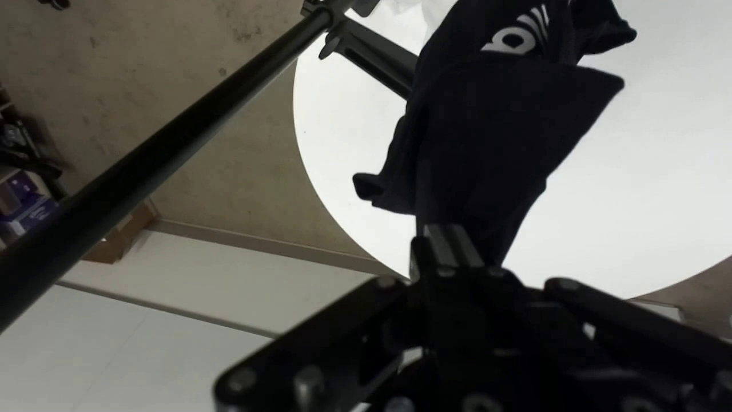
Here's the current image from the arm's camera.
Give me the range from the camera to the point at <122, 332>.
83.9 inches.
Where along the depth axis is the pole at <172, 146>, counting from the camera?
11.5 inches.
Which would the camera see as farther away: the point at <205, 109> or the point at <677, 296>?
The point at <677, 296>.
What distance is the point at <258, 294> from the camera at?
88.1 inches.
